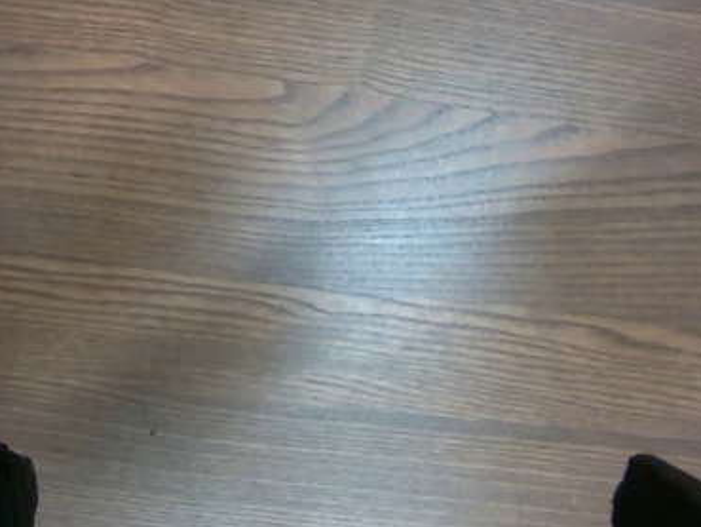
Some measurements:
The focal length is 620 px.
[request] What's the depth of the spot at pixel (458, 31) in this frame (cm)? No need to be exact. Leave out the unit.
[reply] 38
[request] From where this photo was taken, how far away is the spot at pixel (234, 236) (cm)? No need to be exact. Leave out the unit.
[reply] 37
[request] Could you estimate how far the spot at pixel (76, 236) is from the camera (cm)? No need to be exact. Leave out the unit.
[reply] 35
[request] Can you measure the spot at pixel (542, 122) to the spot at pixel (76, 236) (cm)? No need to be exact. Leave out the unit.
[reply] 29
[request] From the camera, how far is the spot at pixel (542, 122) (cm)? No need to be exact. Leave out the unit.
[reply] 39
